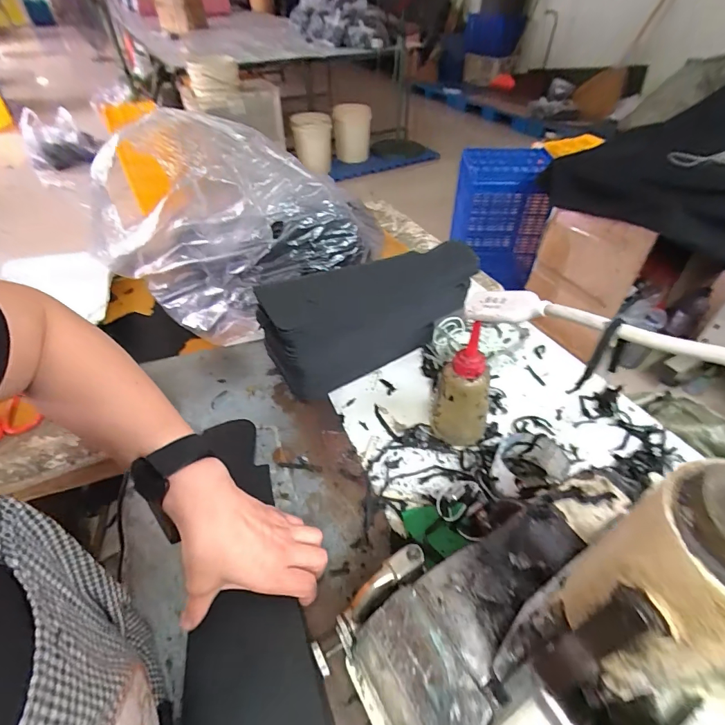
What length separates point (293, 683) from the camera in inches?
12.12

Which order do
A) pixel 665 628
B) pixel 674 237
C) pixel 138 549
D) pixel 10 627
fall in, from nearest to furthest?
pixel 665 628, pixel 10 627, pixel 138 549, pixel 674 237

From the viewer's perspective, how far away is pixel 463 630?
0.238 metres

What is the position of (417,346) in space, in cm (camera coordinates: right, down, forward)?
(8.2, -2.4, 60.4)

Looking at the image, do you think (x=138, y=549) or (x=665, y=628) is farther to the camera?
(x=138, y=549)

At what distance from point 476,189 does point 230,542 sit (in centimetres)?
184.4

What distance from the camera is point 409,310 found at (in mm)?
585

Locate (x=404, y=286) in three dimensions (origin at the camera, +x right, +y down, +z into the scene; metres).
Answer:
(0.059, -0.108, 0.568)

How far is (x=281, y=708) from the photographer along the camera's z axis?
30.0 centimetres

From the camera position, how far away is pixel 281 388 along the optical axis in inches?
21.34

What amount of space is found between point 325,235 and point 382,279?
0.098m

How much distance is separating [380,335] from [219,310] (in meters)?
0.256

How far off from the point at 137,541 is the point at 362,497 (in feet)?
0.761

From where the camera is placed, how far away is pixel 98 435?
1.008 ft

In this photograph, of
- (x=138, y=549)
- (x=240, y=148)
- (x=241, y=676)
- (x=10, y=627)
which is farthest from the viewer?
(x=240, y=148)

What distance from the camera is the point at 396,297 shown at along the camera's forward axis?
1.883ft

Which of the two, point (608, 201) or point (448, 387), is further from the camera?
point (608, 201)

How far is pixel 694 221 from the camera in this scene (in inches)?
51.73

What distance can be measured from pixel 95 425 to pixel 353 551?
258 millimetres

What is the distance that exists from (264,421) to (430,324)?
27.4cm

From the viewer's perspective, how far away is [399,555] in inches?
11.08

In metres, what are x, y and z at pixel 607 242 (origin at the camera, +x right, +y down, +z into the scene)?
(0.864, -0.423, 1.419)

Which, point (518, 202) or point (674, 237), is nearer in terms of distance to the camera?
point (674, 237)
